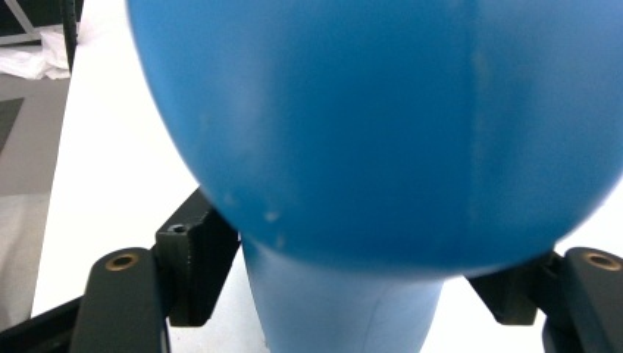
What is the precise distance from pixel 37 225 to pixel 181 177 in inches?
9.92

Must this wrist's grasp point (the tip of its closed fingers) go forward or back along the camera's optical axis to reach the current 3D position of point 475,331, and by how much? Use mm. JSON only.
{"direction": "forward", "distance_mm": 41}

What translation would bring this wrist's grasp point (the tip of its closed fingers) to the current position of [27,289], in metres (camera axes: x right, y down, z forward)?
(-0.299, 0.106, 0.212)

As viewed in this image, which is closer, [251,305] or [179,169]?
[251,305]

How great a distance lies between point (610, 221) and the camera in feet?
0.634

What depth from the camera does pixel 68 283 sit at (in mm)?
171

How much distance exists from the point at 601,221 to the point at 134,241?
0.925ft

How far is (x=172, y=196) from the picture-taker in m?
0.209

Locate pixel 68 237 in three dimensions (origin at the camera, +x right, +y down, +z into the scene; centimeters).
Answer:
(-14.5, 3.6, 19.0)

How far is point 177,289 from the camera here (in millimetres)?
72

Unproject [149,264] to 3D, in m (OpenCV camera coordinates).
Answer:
(-0.033, 0.018, 0.065)

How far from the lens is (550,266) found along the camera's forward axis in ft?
0.235

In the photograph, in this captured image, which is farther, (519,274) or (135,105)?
(135,105)

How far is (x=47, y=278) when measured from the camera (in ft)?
0.567

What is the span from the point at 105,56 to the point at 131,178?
0.193 metres

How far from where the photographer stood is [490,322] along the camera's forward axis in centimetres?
15.6

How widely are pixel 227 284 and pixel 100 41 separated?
33.6cm

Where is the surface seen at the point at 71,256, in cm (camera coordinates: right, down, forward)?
(-13.7, 4.5, 18.1)

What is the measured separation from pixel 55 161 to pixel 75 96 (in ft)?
3.665

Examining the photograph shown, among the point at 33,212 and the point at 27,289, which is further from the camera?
the point at 33,212

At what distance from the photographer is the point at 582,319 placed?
5.5cm

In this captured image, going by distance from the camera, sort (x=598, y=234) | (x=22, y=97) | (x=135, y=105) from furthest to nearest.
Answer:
1. (x=22, y=97)
2. (x=135, y=105)
3. (x=598, y=234)

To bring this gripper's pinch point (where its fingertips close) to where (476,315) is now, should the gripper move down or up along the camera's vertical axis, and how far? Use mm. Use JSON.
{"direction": "down", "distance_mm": 61}

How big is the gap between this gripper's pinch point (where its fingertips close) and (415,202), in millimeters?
65

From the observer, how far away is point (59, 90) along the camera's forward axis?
4.707 ft

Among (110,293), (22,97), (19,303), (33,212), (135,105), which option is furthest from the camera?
(22,97)

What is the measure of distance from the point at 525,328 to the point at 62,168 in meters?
0.302
